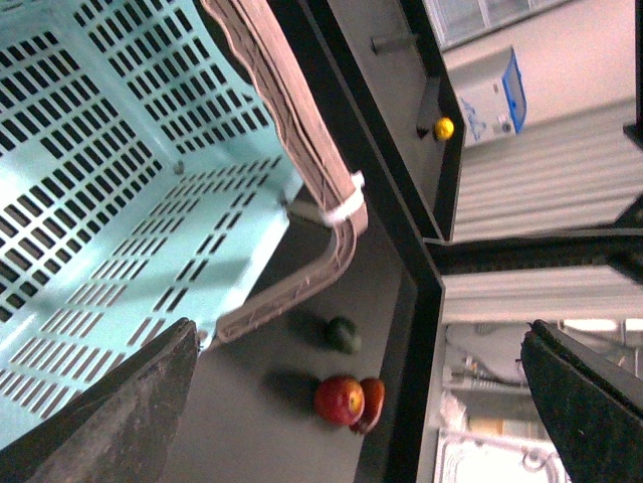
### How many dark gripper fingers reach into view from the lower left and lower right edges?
Two dark gripper fingers reach into view.

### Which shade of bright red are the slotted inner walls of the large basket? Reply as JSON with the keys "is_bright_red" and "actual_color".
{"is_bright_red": false, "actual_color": "pale green"}

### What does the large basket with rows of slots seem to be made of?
It seems to be made of plastic.

### How far away does the apple at pixel [340, 398] sit from the point where this was shot? Roughly is fine.
0.64 m

